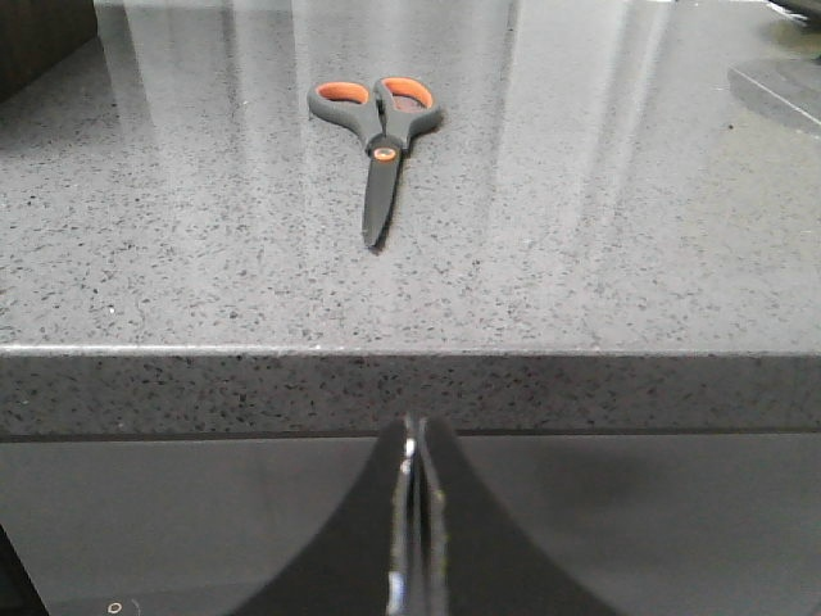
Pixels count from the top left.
> For alignment with the scissors at pixel x=389, y=114, is a left correction of the hand required?
Yes
> Would the gripper still be short of the scissors at pixel x=389, y=114 after advancing 50 cm in the direction it points?
No
